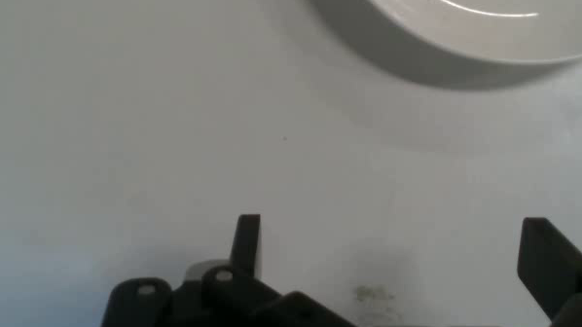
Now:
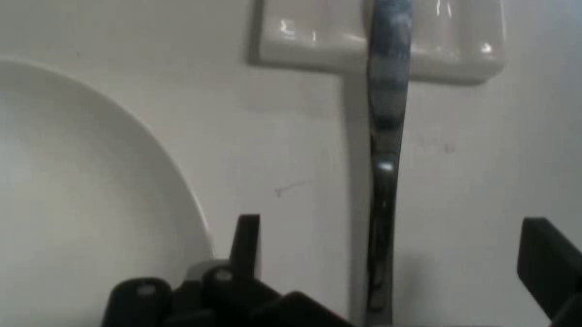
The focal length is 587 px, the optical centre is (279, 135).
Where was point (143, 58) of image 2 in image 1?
out of view
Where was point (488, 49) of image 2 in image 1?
out of view
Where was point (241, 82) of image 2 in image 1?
out of view
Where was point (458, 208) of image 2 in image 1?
out of view
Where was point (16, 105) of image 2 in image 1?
out of view
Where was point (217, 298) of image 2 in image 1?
on the gripper
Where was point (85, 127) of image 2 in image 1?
out of view
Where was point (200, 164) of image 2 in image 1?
out of view
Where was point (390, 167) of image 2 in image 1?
out of view
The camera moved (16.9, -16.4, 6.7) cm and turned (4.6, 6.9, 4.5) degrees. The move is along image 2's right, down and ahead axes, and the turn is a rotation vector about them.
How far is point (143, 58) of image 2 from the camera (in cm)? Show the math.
In image 1: out of view, so can't triangulate
Depth by eye: about 25.6 cm
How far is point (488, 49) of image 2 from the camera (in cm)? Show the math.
In image 1: out of view, so can't triangulate
Depth by eye: about 25.3 cm
